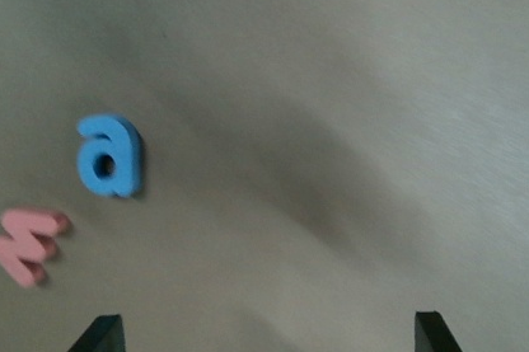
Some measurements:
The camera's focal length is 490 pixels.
- To pick up the small blue letter, how wide is it across, in m?
- 0.026 m
